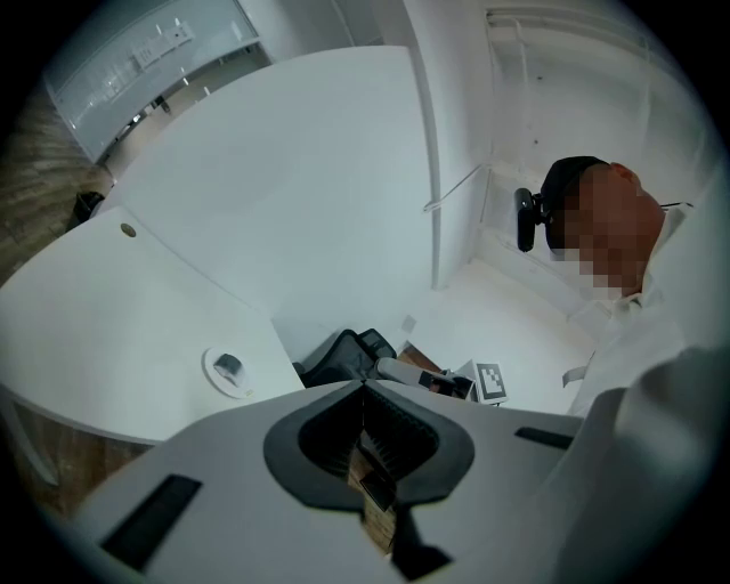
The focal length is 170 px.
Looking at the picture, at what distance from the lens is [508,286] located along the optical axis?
2039 millimetres

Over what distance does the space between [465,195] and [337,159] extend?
53.33 inches

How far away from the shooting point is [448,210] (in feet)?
4.304

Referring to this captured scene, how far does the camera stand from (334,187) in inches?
27.60

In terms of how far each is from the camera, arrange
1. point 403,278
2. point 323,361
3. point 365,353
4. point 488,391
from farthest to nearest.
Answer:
point 403,278
point 365,353
point 323,361
point 488,391

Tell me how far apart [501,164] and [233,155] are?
226.5cm

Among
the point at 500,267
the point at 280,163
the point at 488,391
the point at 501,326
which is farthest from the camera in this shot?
the point at 500,267

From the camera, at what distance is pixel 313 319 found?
3.522ft

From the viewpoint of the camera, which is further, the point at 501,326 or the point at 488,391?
the point at 501,326

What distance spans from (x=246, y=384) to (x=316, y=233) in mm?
669

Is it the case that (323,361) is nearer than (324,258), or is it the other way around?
(324,258)

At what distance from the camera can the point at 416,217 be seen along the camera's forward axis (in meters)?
1.189

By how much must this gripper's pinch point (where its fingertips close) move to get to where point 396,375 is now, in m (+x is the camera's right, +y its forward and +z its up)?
(0.032, 0.100, -0.055)

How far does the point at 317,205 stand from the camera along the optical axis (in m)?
0.703

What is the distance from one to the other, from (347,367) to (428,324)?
1254 millimetres

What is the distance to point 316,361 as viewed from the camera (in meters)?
1.348

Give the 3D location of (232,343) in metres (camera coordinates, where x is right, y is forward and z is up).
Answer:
(-0.405, 0.437, -0.154)

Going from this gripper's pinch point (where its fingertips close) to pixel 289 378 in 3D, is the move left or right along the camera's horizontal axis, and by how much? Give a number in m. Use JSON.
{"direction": "left", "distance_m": 0.294}

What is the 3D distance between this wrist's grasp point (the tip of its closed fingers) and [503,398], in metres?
0.229

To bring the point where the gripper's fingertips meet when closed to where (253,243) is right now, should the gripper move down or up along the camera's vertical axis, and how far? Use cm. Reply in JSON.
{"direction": "up", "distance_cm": 25.5}

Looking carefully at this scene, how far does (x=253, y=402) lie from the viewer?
341 mm

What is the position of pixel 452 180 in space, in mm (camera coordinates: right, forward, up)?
(687, 1137, 892)

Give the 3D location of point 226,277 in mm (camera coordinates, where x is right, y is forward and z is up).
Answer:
(-577, 601, 64)

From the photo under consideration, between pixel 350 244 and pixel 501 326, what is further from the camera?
pixel 501 326

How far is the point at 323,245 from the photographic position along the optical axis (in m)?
0.837

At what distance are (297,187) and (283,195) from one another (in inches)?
2.55

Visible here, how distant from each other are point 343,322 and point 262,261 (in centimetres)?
77.8
